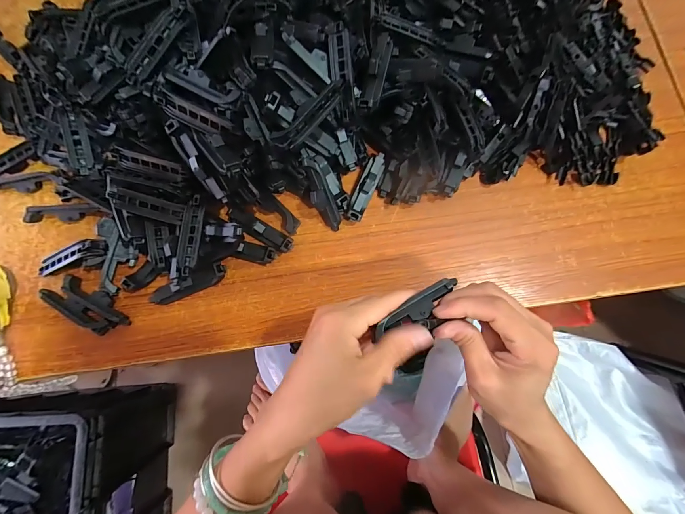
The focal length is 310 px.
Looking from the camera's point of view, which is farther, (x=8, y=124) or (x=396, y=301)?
(x=8, y=124)

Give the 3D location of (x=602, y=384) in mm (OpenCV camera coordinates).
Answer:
(595, 292, 716)

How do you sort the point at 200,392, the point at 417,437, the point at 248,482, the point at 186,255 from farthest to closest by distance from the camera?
the point at 200,392 → the point at 417,437 → the point at 186,255 → the point at 248,482

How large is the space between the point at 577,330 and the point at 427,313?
0.94 meters

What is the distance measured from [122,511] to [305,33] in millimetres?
878

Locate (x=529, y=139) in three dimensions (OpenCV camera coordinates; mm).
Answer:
(185, -116, 309)

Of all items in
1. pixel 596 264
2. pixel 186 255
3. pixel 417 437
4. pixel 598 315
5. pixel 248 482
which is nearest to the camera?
pixel 248 482

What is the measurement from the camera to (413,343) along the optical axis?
21.0 centimetres

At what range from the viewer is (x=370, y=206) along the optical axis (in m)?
0.32

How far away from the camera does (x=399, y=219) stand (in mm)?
320

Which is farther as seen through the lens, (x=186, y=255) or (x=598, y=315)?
(x=598, y=315)

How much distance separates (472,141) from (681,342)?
1.19m

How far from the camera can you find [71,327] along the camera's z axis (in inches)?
11.62

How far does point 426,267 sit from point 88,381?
965 mm

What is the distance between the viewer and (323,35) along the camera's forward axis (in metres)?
0.27

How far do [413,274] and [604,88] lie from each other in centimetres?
26.2

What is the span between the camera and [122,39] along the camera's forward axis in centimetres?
27.8

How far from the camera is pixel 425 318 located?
0.739 feet

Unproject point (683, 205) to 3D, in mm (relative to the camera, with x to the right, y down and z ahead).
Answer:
(347, -53, 318)

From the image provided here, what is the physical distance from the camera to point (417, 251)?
1.027ft

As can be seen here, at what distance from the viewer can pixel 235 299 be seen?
303mm

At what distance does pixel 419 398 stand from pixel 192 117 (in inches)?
16.73

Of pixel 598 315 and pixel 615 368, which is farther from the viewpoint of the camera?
pixel 598 315
